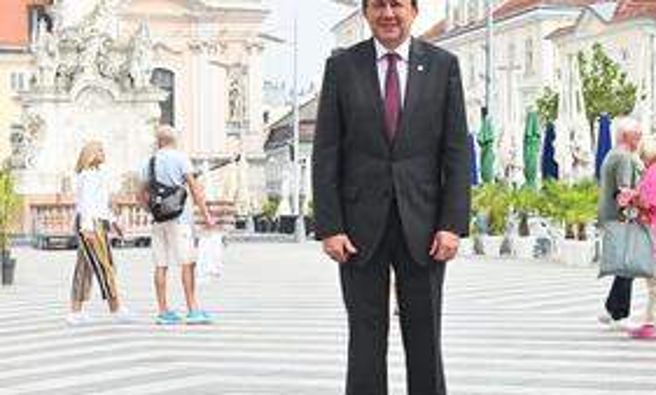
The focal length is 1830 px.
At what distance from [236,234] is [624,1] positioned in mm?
18056

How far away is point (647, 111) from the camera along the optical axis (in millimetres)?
35388

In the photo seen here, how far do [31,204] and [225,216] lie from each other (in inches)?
345

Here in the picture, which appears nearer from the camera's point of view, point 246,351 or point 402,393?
point 402,393

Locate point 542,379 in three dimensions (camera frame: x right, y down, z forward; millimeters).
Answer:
(1378, 1168, 11770)

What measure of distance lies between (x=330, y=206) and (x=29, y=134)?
65152 mm

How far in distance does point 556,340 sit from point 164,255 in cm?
441

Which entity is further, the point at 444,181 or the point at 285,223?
the point at 285,223

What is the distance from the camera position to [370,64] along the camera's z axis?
7.47m

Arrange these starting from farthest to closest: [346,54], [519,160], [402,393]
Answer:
[519,160]
[402,393]
[346,54]

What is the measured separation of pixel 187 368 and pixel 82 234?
532 centimetres

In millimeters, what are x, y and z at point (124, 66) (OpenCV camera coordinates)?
(-8124, -5234, 73488)

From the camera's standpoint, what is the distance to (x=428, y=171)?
7.44 m

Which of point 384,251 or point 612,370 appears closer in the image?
point 384,251

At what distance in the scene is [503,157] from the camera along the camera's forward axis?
43.5m

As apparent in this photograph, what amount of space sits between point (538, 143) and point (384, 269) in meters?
33.0

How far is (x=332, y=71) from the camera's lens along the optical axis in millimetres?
7464

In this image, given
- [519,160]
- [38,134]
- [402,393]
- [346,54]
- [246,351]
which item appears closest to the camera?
[346,54]

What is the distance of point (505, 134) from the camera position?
44.1 meters

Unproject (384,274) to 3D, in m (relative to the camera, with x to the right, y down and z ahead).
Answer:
(0.23, 0.32, 7.52)

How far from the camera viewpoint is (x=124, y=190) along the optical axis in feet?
208

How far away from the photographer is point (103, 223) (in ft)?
59.6

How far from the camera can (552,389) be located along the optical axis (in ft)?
36.7
